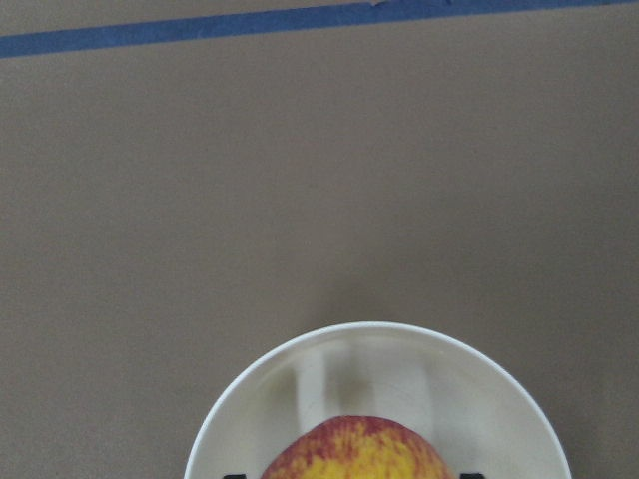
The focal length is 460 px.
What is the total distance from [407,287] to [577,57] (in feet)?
0.396

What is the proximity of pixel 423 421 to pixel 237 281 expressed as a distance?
9.4 cm

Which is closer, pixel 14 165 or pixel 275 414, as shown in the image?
pixel 275 414

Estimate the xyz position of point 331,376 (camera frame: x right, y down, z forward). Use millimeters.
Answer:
(5, 53, 183)

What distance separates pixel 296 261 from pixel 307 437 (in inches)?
2.77

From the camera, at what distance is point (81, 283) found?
0.651 ft

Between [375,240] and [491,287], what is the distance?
5.1 cm

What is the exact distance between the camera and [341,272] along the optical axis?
195mm

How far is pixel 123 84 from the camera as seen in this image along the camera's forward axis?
0.202 meters

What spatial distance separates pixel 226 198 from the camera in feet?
0.650

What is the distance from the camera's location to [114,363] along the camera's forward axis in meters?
0.196

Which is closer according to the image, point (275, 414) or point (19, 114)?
point (275, 414)

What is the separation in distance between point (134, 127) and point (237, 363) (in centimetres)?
11.1

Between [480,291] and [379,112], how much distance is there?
0.283 ft

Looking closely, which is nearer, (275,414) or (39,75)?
(275,414)

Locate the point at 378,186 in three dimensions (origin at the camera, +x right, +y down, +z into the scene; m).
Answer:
(0.025, -0.024, 0.196)

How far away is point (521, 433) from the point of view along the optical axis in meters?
0.172

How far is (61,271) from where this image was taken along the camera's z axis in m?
0.199

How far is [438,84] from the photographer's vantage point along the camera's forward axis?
197 millimetres

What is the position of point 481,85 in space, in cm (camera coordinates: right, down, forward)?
(6.8, -6.6, 19.6)

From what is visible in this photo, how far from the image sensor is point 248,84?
0.200 meters
